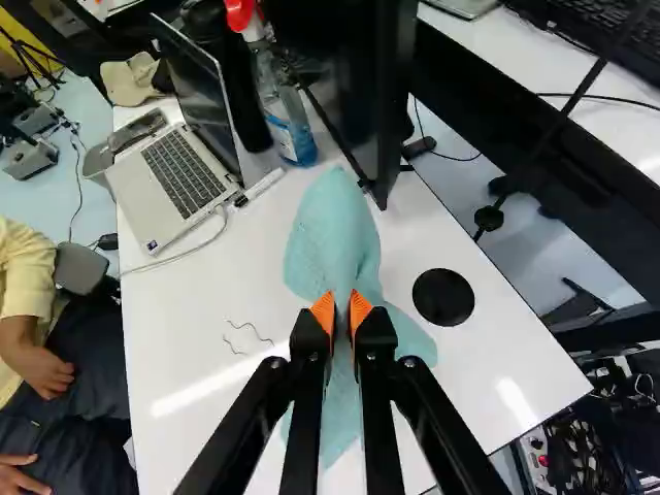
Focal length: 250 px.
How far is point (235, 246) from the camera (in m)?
0.453
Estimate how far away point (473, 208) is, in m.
1.277
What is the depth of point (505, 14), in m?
0.368
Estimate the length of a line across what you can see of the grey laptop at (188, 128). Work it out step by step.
True size ≈ 34.4 cm
Edge pixels: (151, 252), (210, 57)
Apparent size = sqrt((210 - 151)^2 + (252 - 57)^2) = 204 px
